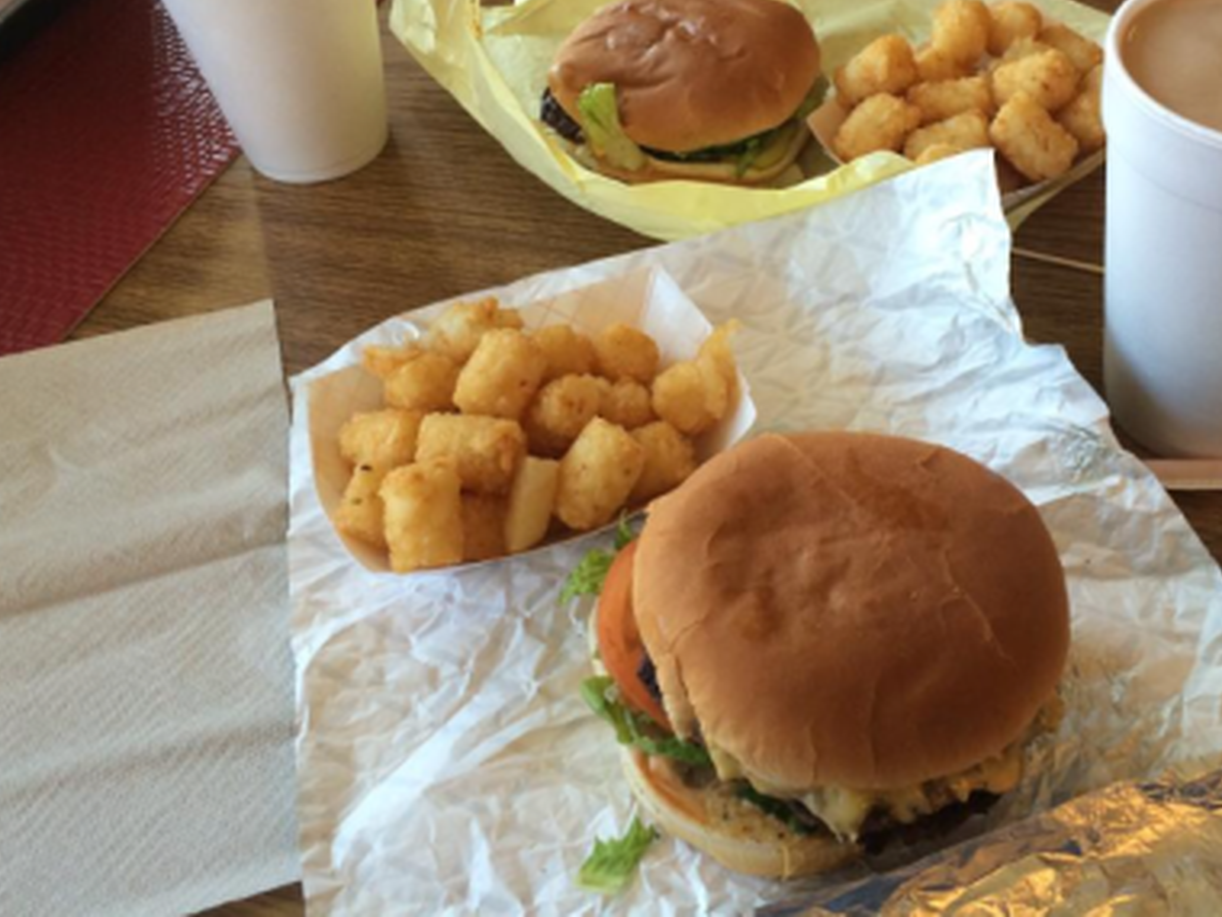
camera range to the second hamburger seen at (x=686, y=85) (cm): 65
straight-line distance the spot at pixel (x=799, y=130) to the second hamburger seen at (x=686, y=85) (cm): 6
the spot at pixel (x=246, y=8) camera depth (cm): 58
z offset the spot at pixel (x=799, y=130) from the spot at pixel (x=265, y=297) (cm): 9
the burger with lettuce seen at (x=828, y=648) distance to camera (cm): 43
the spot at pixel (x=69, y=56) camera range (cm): 71
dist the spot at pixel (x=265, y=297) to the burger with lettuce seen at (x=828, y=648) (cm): 26
